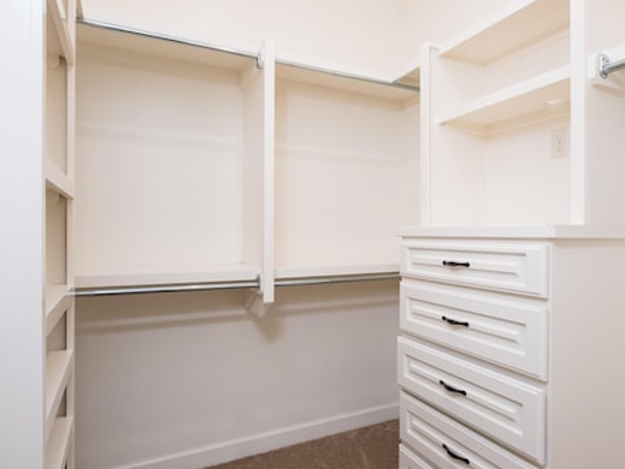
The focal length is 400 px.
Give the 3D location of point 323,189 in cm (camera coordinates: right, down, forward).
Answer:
(7, -26, 228)

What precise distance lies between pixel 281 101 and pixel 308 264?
0.89 meters

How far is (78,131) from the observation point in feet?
5.95

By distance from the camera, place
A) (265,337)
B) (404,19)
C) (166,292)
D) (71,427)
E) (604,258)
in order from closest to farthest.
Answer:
(604,258)
(71,427)
(166,292)
(265,337)
(404,19)

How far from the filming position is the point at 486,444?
125 centimetres

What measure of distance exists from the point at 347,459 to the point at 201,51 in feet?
6.73

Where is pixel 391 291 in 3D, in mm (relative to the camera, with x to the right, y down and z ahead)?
(496, 349, 2440)

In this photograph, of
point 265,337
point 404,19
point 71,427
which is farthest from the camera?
point 404,19

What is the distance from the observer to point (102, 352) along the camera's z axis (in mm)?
1854

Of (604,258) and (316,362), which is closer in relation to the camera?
(604,258)

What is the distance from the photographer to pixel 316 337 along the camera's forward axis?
7.35ft

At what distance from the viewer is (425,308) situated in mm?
1517

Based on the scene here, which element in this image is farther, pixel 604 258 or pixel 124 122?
pixel 124 122

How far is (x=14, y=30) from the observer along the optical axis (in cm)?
84

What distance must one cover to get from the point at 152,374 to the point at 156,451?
36 centimetres

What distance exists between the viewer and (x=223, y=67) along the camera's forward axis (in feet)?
6.60

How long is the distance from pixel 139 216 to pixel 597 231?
1808 mm

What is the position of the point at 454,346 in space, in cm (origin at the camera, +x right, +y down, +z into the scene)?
(50, 39, 137)

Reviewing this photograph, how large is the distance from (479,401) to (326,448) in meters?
1.13

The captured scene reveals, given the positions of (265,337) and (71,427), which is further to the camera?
(265,337)

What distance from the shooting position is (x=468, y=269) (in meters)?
1.31

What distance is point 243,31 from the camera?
2.10 metres

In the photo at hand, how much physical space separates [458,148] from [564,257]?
866mm
